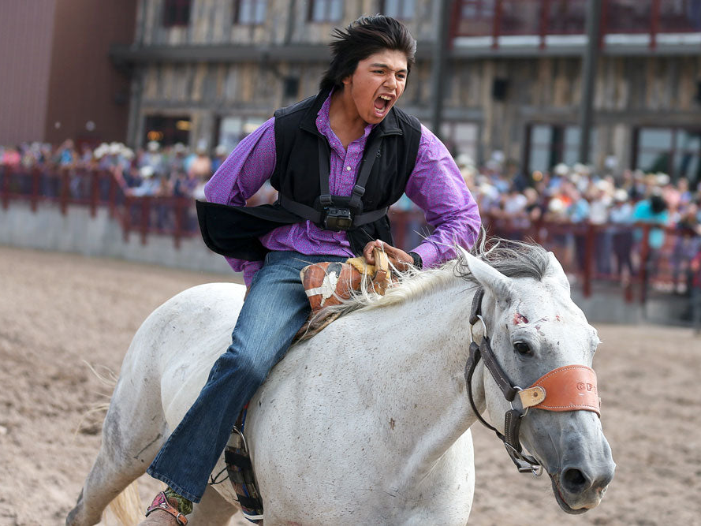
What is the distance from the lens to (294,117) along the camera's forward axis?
22.4 feet

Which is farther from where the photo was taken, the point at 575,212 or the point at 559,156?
the point at 559,156

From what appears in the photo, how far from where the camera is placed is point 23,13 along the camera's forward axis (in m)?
44.3

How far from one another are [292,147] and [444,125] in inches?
1299

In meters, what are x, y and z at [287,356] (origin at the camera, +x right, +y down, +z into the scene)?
(-0.23, 0.34, 6.74)

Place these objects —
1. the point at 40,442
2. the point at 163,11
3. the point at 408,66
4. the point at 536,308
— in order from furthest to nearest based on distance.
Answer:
the point at 163,11 > the point at 40,442 > the point at 408,66 > the point at 536,308

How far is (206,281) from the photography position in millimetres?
30111

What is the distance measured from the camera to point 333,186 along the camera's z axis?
6.80 metres

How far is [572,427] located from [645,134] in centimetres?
3081

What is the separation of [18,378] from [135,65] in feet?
111

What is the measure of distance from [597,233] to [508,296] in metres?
20.9

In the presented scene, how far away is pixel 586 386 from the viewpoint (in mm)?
5128

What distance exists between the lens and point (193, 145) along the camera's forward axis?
45.8 meters

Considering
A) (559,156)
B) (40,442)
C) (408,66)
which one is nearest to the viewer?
(408,66)

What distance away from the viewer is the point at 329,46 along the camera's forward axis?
23.3ft

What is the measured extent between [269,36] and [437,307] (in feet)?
125

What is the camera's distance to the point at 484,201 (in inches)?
1144

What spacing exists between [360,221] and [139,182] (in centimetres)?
3145

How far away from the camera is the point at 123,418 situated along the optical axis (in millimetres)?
8227

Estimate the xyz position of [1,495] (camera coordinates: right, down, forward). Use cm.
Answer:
(-191, 127, 1008)

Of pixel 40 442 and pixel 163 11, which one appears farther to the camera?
pixel 163 11

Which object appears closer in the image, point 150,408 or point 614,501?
point 150,408

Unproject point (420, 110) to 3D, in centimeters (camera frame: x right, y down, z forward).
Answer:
(150, -326, 3947)
